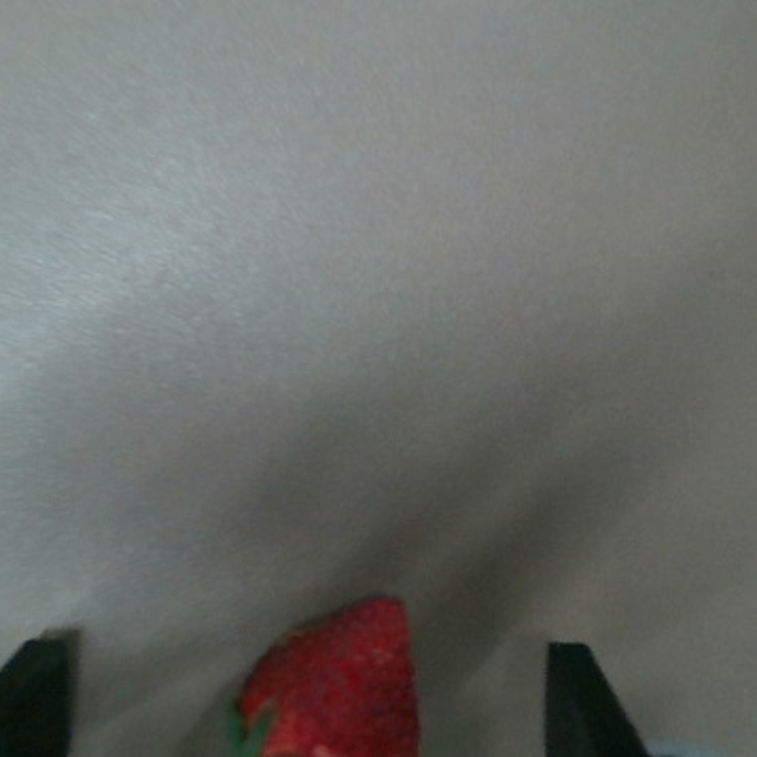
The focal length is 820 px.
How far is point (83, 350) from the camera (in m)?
0.146
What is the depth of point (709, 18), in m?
0.168
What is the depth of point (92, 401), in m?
0.146
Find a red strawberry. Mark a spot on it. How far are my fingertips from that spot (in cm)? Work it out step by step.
Where the fingertips would meet: at (309, 661), depth ≈ 16.4 cm
Red strawberry: at (323, 717), depth ≈ 13.4 cm
Forward = object depth - fingertip depth = 13.4 - 16.4 = -3.0 cm
Right of the fingertips ≈ 0.4 cm
Down from the fingertips ≈ -0.2 cm
Total distance = √(forward² + right² + down²) = √((-3.0)² + 0.4² + (-0.2)²) = 3.0 cm
